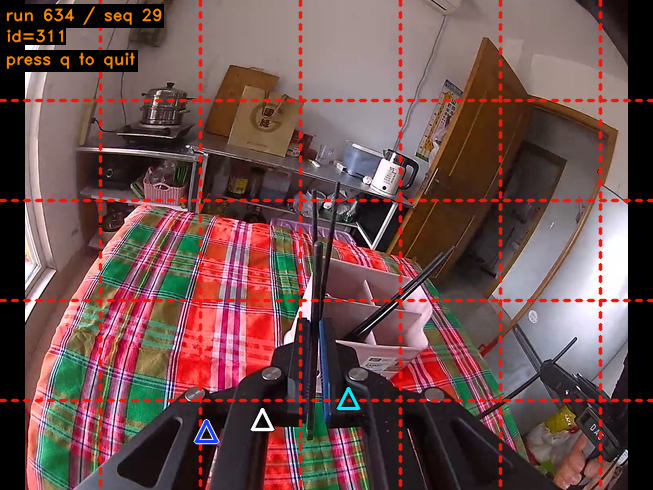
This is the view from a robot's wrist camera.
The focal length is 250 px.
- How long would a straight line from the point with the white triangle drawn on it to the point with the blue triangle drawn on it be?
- 0.8 inches
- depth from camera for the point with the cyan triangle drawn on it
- 2.7 inches
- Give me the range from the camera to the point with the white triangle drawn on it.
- 2.3 inches
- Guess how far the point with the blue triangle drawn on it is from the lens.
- 2.1 inches
